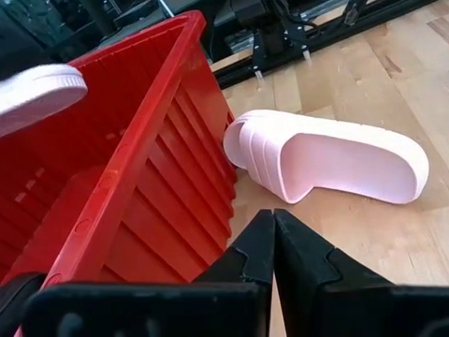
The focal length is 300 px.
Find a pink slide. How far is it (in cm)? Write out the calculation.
Location: (301, 153)
Opposite edges: (224, 147), (426, 179)
Size in pixels = √((426 − 224)² + (179 − 147)²) = 205 px
Physical size ≈ 24.3 cm
Depth = focal length × physical size / size in pixels = 300 × 24.3 / 205 = 35.6 cm
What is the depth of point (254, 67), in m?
0.657
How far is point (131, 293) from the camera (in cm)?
3.4
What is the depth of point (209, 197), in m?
0.353
